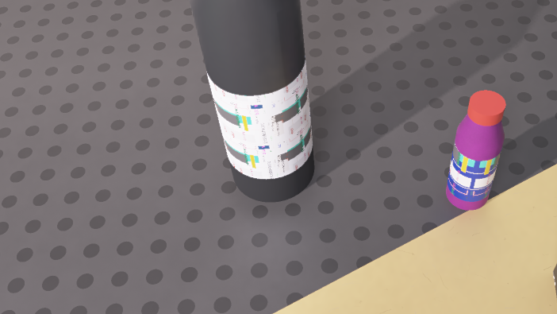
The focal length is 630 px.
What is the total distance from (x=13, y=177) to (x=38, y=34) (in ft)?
0.80

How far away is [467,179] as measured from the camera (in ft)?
1.92

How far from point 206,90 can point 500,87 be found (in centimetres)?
34.6

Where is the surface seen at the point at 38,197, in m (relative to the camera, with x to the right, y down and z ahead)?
(-0.255, 0.043, 0.685)

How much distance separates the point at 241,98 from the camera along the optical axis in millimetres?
536

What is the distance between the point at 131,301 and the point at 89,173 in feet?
0.56

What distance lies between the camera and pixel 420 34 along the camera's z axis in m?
0.79

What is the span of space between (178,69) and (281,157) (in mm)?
256

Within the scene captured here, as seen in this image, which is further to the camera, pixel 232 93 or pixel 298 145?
pixel 298 145

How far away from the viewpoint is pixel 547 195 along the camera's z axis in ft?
2.04

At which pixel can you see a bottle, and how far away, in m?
[476,151], 0.552 m

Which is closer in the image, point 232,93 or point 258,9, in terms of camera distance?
point 258,9

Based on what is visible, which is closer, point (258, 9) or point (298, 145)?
point (258, 9)

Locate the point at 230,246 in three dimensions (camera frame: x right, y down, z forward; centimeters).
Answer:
(-4.7, 8.7, 62.3)

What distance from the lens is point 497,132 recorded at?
543mm

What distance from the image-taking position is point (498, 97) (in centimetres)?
53.6

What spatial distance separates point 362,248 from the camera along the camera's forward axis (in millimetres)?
607

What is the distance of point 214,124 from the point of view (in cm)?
72.8
